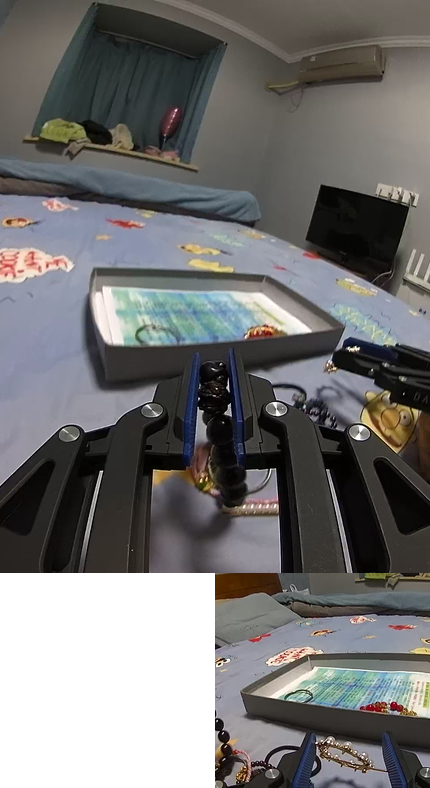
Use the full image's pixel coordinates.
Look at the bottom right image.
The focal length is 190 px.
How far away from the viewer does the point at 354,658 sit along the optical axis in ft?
1.194

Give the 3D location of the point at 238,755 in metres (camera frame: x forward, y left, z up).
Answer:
(0.197, 0.100, -0.085)

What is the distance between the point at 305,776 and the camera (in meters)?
0.088

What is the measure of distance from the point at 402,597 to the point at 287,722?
3.771 ft

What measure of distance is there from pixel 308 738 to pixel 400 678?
9.29 inches

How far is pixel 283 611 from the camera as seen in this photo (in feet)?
4.314

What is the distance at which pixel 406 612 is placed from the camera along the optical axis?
1056 millimetres

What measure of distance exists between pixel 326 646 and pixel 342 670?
0.235 meters

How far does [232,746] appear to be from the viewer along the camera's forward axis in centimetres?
21.5

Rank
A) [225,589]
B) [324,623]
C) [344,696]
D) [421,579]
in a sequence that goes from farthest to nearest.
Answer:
[421,579], [225,589], [324,623], [344,696]

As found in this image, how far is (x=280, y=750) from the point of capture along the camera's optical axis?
7.60 inches

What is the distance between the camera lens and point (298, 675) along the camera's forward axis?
0.391 m

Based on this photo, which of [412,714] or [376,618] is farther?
[376,618]

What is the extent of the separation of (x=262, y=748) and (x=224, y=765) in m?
0.052

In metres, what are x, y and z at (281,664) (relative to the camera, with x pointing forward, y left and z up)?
(0.495, 0.109, 0.043)

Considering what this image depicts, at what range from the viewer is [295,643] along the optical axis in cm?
69.1

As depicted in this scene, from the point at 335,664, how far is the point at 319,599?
1100mm

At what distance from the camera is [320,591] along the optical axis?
8.085ft

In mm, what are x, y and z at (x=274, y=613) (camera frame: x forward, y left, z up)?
(1232, 335, 455)

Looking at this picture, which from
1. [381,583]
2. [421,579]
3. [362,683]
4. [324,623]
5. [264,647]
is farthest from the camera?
[381,583]

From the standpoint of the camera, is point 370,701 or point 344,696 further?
point 344,696

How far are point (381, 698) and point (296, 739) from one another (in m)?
0.127

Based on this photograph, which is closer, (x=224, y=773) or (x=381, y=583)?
(x=224, y=773)
